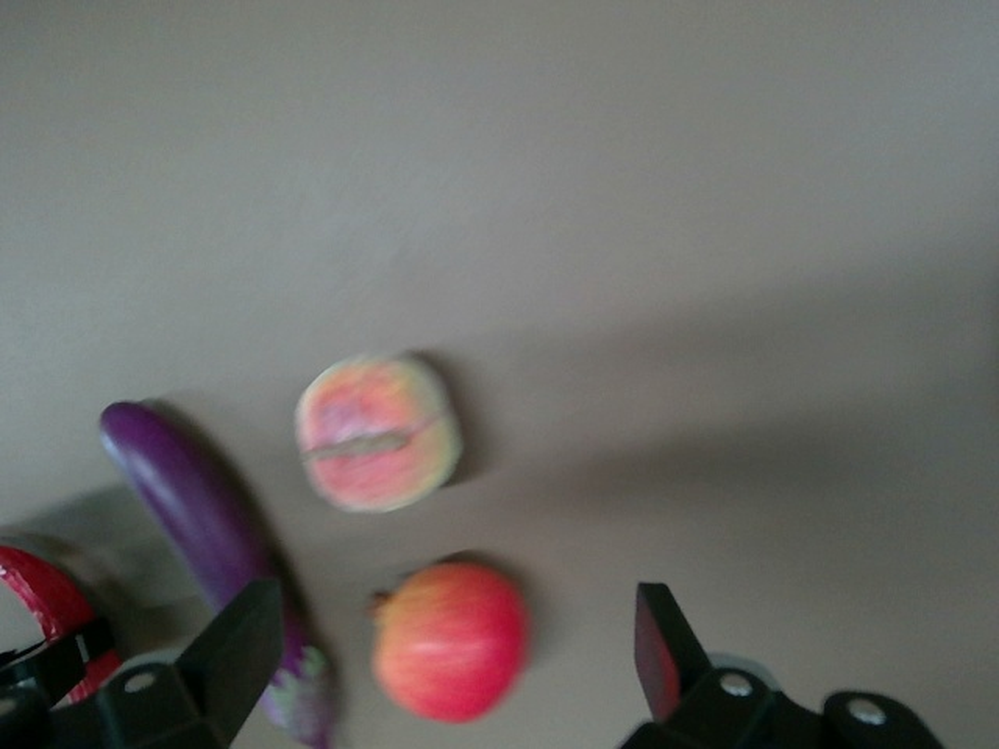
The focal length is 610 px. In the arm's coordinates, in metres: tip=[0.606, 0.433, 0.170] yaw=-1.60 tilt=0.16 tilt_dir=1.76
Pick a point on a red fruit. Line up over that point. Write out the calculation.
Red fruit: at (453, 628)
Going straight down, the gripper lands at: (529, 440)
Gap right in the image ~ -0.030 m
Gap up in the image ~ -0.076 m
Image right, in the arm's axes = (cos(yaw), sin(yaw)) = (cos(-1.60), sin(-1.60)) = (-0.029, -1.000)
Image up, in the arm's axes = (-sin(yaw), cos(yaw)) = (1.000, -0.029)
Move = gap right * image right + gap up * image up = -0.030 * (-0.029, -1.000) + (-0.076) * (1.000, -0.029) = (-0.075, 0.032) m
Goal = tip + move = (0.606, 0.433) + (-0.075, 0.032) = (0.531, 0.465) m
Distance to move = sqrt((-0.075)**2 + 0.032**2) = 0.082 m
Lined up already (within 0.02 m)? 0.082 >= 0.02, so no
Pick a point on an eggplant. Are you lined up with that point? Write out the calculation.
Eggplant: at (181, 482)
Going straight down, the gripper lands at: (529, 440)
Gap right in the image ~ -0.184 m
Gap up in the image ~ -0.018 m
Image right, in the arm's axes = (cos(yaw), sin(yaw)) = (cos(-1.60), sin(-1.60)) = (-0.029, -1.000)
Image up, in the arm's axes = (-sin(yaw), cos(yaw)) = (1.000, -0.029)
Move = gap right * image right + gap up * image up = -0.184 * (-0.029, -1.000) + (-0.018) * (1.000, -0.029) = (-0.013, 0.185) m
Goal = tip + move = (0.606, 0.433) + (-0.013, 0.185) = (0.593, 0.618) m
Distance to move = sqrt((-0.013)**2 + 0.185**2) = 0.185 m
Lined up (within 0.02 m)? 0.185 >= 0.02, so no
